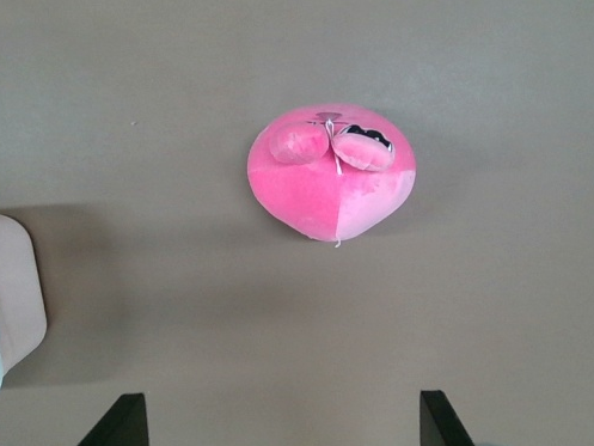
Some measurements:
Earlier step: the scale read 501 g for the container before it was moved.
<question>How far does the toy at (334, 172) sit from pixel (533, 36)? Give it in m.</question>
<answer>Roughly 0.325 m in a straight line.</answer>
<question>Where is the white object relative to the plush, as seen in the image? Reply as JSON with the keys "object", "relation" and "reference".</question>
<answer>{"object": "white object", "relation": "to the left of", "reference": "pink plush"}</answer>
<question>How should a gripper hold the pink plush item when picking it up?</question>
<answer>Squeeze gently around its soft body</answer>
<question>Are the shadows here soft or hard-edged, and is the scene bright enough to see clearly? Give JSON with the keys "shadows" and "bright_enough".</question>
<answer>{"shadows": "soft", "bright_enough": true}</answer>
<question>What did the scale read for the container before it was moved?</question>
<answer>501 g</answer>
